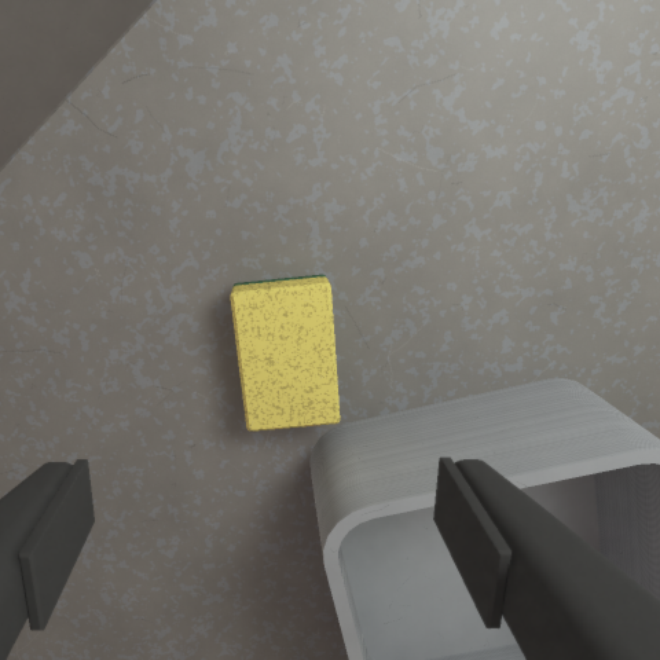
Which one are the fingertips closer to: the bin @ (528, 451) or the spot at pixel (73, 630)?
The bin @ (528, 451)

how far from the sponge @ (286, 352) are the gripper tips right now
Approx. 20cm

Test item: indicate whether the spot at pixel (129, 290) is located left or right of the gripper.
Left

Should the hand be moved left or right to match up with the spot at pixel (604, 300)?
Right

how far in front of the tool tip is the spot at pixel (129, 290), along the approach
Approx. 22cm

